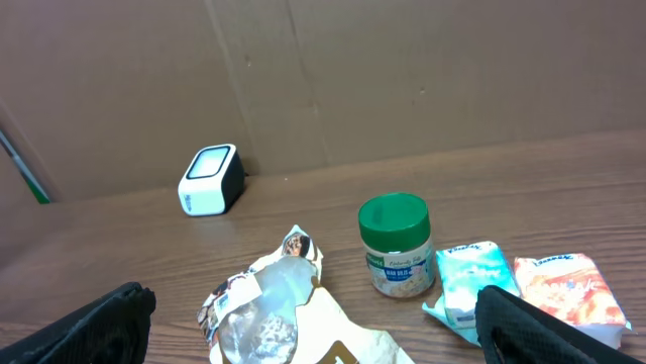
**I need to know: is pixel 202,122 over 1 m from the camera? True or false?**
false

